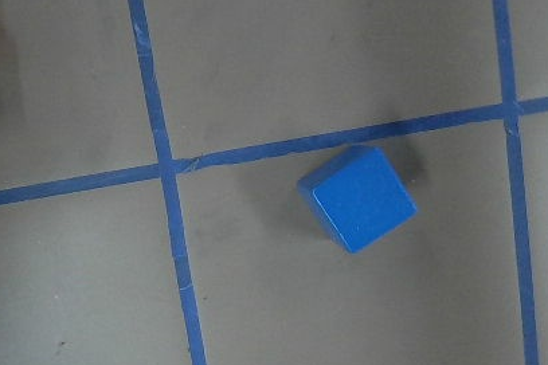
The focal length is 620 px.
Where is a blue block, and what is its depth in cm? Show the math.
Location: (357, 196)
Opposite edges: (319, 222), (395, 173)
Size in pixels = √((395 - 319)² + (222 - 173)²) = 90 px
Physical size ≈ 5.4 cm
Depth = focal length · physical size / size in pixels = 620 · 5.4 / 90 = 37.2 cm
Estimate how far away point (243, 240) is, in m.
0.43
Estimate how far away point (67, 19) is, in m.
0.41
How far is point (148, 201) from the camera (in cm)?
43.0
